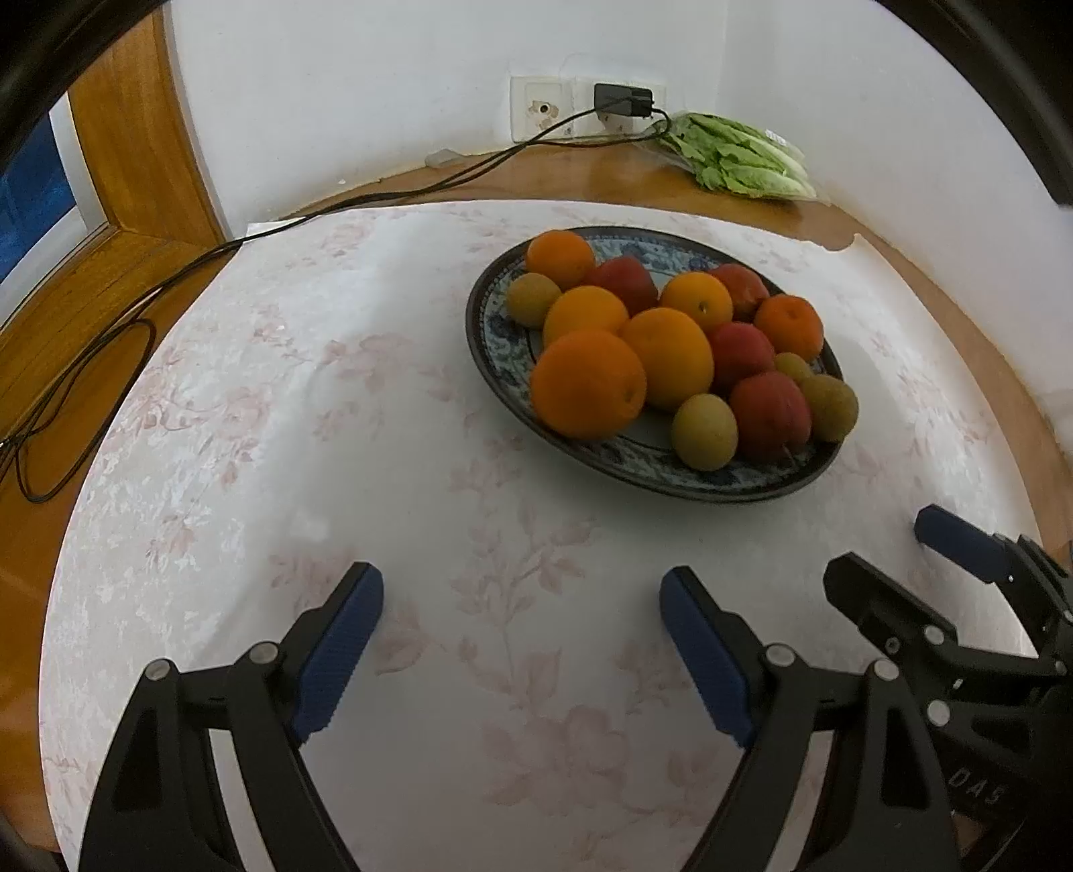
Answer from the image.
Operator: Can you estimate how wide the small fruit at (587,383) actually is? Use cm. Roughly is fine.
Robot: Approximately 3 cm
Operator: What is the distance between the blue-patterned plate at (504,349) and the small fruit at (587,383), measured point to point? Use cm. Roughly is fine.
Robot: Approximately 6 cm
